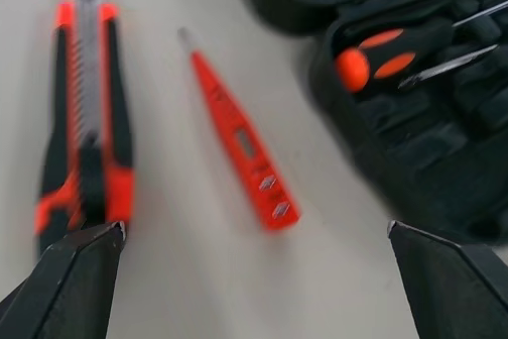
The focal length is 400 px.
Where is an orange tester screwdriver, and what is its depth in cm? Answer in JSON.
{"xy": [276, 208], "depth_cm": 17.9}
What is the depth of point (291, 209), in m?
0.181
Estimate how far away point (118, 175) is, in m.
0.169
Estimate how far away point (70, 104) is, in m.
0.177
